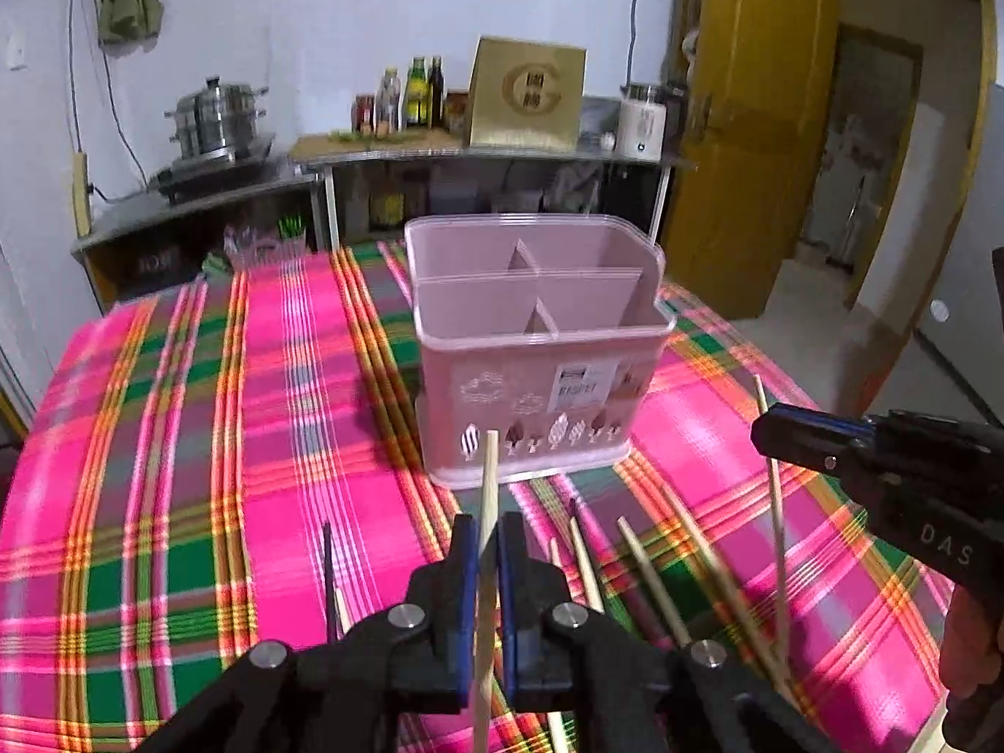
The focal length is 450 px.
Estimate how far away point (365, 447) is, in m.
0.31
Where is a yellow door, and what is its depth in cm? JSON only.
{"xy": [747, 129], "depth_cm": 118.4}
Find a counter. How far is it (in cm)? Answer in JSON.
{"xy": [419, 154], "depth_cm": 96.1}
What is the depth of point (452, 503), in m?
0.28
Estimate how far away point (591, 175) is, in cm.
142.8
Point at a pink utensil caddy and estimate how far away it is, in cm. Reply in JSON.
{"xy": [535, 348], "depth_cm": 22.3}
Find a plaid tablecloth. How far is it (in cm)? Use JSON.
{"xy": [200, 457], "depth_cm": 28.7}
